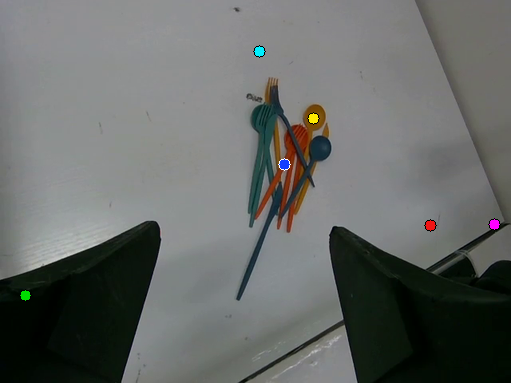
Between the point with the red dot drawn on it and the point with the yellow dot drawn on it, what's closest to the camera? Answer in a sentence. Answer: Comparing the point with the red dot drawn on it with the point with the yellow dot drawn on it, the nearer to the camera is the point with the yellow dot drawn on it.
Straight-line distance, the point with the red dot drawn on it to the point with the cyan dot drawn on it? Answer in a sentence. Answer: The distance separating the point with the red dot drawn on it and the point with the cyan dot drawn on it is roughly 47.2 cm.
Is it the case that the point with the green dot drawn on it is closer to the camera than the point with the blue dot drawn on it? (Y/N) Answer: Y
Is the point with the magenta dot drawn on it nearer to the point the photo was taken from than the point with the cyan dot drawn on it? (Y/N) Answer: N
